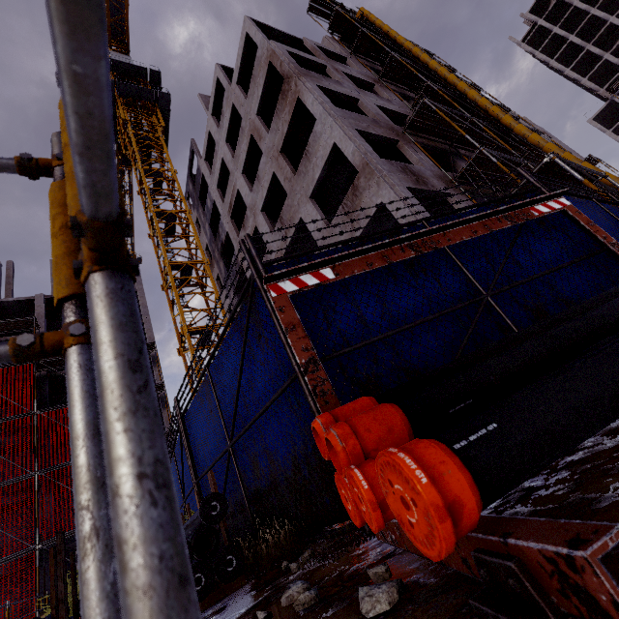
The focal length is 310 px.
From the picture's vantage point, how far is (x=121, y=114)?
25.9 m

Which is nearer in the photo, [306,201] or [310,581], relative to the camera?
[310,581]

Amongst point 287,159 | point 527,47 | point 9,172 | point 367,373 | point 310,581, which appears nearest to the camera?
point 9,172

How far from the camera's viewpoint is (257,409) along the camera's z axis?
10.9 ft

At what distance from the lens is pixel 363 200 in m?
12.4

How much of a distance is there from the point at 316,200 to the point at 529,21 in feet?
309

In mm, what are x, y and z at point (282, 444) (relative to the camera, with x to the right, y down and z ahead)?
(-254, 1291, 2961)

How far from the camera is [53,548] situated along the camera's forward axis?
2.71 metres

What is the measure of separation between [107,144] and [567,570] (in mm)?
956

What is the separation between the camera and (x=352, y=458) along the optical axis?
1.47m

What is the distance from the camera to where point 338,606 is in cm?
124

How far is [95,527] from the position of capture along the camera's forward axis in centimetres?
39

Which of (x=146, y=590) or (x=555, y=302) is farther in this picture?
(x=555, y=302)

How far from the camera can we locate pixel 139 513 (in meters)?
0.25

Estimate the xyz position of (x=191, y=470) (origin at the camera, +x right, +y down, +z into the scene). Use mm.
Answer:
(-1970, 2699, 5188)

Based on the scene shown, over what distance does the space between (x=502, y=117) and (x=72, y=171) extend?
22796 mm

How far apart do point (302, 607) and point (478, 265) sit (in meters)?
3.29

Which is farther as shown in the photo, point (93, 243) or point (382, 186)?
point (382, 186)

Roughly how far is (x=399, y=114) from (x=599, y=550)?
72.7 ft

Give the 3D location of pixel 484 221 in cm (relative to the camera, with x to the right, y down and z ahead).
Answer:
(182, -91, 322)

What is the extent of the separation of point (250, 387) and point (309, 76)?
56.5 ft

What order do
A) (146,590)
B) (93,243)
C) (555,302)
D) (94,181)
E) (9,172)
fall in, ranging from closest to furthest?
(146,590), (94,181), (93,243), (9,172), (555,302)

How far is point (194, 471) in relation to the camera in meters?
5.20
